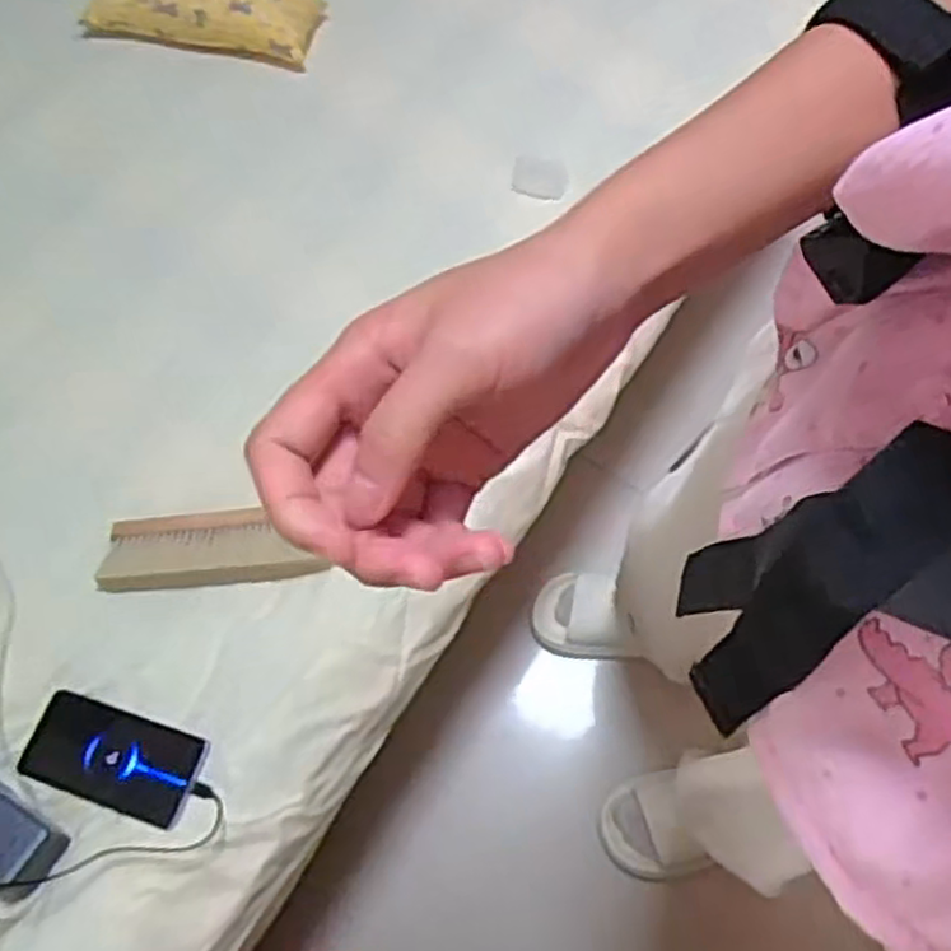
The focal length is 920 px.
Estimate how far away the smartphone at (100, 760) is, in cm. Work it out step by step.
Edges: (34, 729), (197, 789)
Real size across the line of sight ≈ 14.9 cm
Size in the image = sqrt((197 - 34)^2 + (789 - 729)^2) = 174 px
Depth = focal length * real size / size in the image = 920 * 14.9 / 174 = 78.8 cm
